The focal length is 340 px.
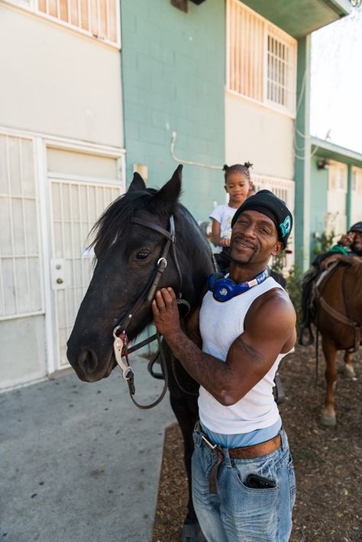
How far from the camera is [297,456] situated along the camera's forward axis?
9.90 ft

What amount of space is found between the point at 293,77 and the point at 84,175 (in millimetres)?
6119

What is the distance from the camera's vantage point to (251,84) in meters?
6.84

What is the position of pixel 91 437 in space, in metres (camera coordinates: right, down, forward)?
(-0.85, 1.58, 3.17)

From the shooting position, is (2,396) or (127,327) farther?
(2,396)

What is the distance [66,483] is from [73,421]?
3.03ft

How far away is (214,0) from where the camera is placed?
19.0 feet

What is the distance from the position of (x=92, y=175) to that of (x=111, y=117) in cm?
86

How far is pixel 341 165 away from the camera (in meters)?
12.0

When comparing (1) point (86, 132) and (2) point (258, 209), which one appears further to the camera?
(1) point (86, 132)

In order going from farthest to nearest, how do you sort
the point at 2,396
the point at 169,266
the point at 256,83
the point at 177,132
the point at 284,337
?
the point at 256,83 → the point at 177,132 → the point at 2,396 → the point at 169,266 → the point at 284,337

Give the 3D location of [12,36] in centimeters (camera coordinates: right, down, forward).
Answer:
(-190, -264, 378)

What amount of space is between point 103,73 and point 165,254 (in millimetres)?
4267

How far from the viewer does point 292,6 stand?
6605 mm

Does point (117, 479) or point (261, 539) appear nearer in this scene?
point (261, 539)

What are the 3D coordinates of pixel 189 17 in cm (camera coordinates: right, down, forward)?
(14, -411, 541)

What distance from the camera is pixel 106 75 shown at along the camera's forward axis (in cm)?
462

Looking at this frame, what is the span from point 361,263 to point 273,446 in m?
2.70

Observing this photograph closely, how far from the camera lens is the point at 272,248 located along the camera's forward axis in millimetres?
1313

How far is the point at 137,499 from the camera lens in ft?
7.98

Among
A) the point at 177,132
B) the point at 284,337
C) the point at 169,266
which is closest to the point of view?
the point at 284,337

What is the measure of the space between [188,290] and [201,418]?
0.56 metres

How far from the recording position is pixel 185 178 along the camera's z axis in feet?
18.5
